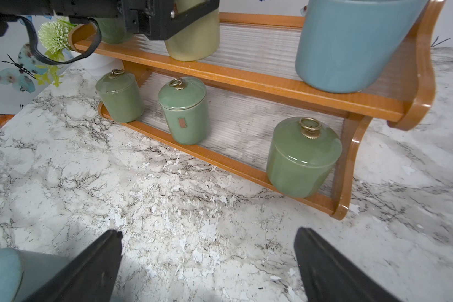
After mirroring the image left-to-right, on which side of the gripper, left or right, would the sage green canister at <306, 145> sit? Left
If the pale blue canister at <365, 7> were pushed a little toward the right edge of the frame, would it get farther from the centre? Yes
Taking leftward in the camera view as positive, is the sideways position of the pale blue canister at <365, 7> minus that of the gripper negative or positive? Negative
